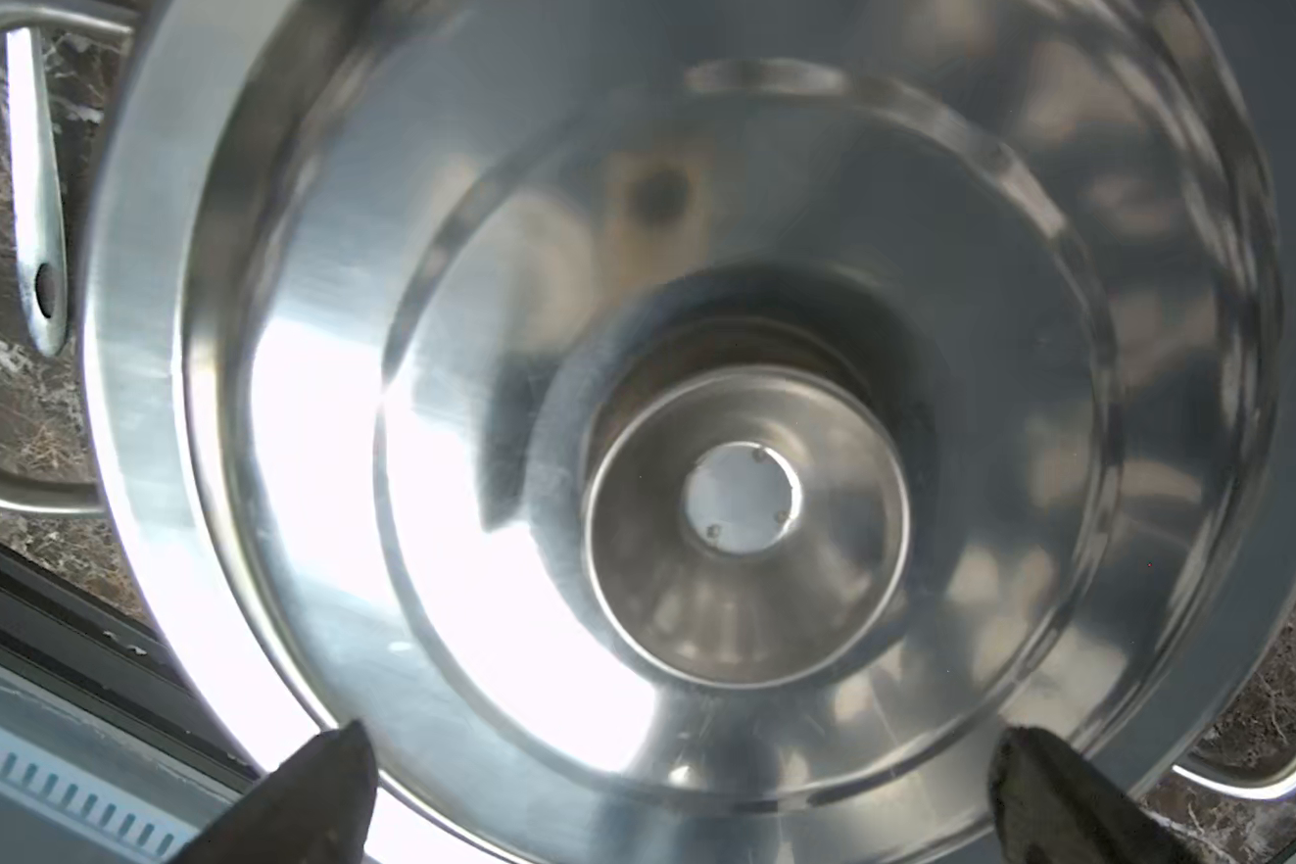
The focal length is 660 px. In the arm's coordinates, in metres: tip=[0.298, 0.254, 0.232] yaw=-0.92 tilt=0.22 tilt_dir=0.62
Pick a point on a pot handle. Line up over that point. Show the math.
Pot handle: at (8, 5)
Where the gripper would land: (678, 609)
Gap right in the image ≈ -0.113 m
Gap up in the image ≈ 0.101 m
Image right, in the arm's axes = (cos(yaw), sin(yaw)) = (cos(-0.92), sin(-0.92)) = (0.606, -0.796)
Image up, in the arm's axes = (-sin(yaw), cos(yaw)) = (0.796, 0.606)
Move = gap right × image right + gap up × image up = -0.113 × (0.606, -0.796) + 0.101 × (0.796, 0.606) = (0.012, 0.151) m
New position = tip + move = (0.298, 0.254) + (0.012, 0.151) = (0.310, 0.405) m
Distance to move = √(0.012² + 0.151²) = 0.151 m
Lined up before moving (within 0.02 m)? 0.151 ≥ 0.02, so no
